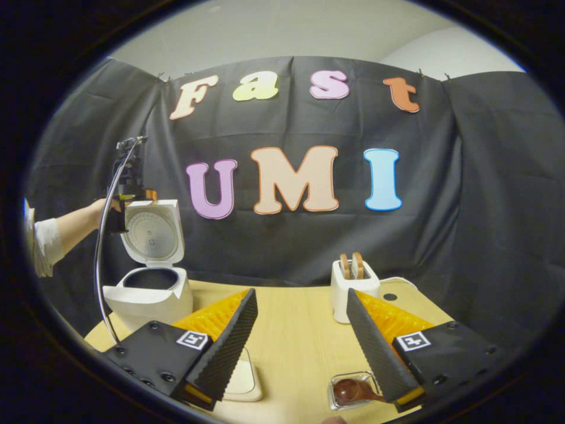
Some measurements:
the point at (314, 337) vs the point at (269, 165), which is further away The point at (269, 165), I'd say.
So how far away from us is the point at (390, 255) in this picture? It's about 70.6 centimetres away.
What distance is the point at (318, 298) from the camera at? About 59.7 centimetres.
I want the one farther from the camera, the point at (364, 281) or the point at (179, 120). The point at (179, 120) is more distant.
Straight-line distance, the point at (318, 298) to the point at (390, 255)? I'd say 38.7 centimetres.
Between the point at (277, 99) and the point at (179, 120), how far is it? About 55.0 centimetres.
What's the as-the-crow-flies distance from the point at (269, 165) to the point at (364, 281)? It comes to 57.8 centimetres.
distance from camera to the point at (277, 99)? It's 70.1 centimetres away.
